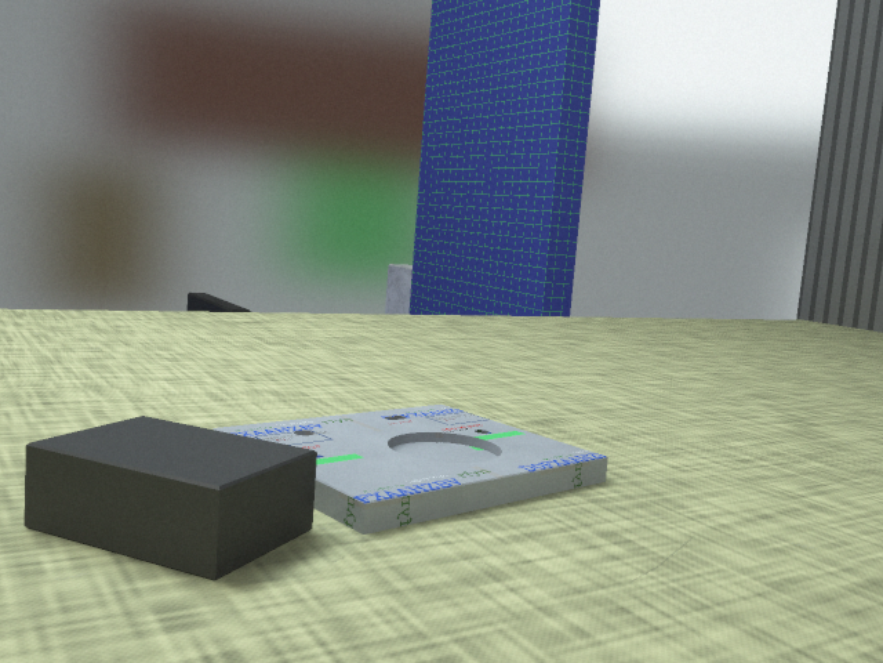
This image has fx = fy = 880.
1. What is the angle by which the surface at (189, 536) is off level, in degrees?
about 90 degrees
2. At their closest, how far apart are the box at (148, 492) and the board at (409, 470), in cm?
about 1.2 centimeters
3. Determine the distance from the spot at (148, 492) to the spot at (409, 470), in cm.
about 10.3 centimeters
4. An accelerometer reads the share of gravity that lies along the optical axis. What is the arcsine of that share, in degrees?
about 7 degrees
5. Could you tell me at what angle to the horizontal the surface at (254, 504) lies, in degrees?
about 90 degrees
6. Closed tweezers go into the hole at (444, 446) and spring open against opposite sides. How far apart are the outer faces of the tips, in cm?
about 4.7 centimeters
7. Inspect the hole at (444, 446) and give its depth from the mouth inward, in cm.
about 0.4 centimeters
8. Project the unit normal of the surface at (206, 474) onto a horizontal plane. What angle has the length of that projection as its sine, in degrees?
about 0 degrees
